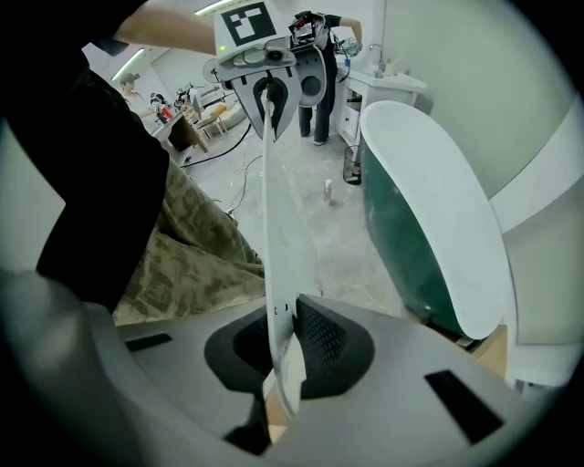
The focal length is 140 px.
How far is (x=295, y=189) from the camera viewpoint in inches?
48.40

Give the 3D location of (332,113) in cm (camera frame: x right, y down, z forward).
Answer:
(42.2, -123.0, 118.5)

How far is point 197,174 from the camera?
158.7 cm

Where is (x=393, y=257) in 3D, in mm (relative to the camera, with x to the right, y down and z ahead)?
(600, 169, 709)

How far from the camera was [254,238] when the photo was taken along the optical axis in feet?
3.643

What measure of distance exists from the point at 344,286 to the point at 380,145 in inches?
35.06

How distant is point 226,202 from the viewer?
129.6 cm

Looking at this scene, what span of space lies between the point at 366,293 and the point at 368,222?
50.4 cm

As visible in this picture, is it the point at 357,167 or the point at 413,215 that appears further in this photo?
the point at 357,167

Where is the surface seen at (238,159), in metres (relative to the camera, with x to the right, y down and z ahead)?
(-0.667, -0.866, 1.535)

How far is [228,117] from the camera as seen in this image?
5.560 ft

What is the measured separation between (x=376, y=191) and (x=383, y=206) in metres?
0.087

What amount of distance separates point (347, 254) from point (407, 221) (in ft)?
1.729

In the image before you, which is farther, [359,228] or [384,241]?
[359,228]

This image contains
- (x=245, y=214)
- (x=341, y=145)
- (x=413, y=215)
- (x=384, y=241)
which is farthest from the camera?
(x=341, y=145)

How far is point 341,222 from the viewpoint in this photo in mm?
1053

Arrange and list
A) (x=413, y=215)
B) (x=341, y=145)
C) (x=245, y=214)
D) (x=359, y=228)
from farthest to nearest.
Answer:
(x=341, y=145) > (x=245, y=214) > (x=359, y=228) > (x=413, y=215)

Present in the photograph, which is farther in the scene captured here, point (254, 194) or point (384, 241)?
point (254, 194)

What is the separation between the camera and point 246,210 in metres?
1.221

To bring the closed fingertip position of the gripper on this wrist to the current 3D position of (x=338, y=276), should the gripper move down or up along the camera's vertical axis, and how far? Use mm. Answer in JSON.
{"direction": "down", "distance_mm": 278}

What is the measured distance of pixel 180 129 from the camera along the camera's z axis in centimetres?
134.5

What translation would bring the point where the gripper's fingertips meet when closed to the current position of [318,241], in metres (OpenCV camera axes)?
(0.203, 0.036, 0.918)

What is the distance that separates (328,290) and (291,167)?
3.859 ft

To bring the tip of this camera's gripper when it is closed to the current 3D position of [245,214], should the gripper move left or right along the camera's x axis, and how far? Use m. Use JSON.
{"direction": "left", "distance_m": 0.424}

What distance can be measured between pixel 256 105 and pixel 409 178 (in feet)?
3.061

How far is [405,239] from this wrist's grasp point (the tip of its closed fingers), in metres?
0.682

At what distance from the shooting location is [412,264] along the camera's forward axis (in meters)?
0.532
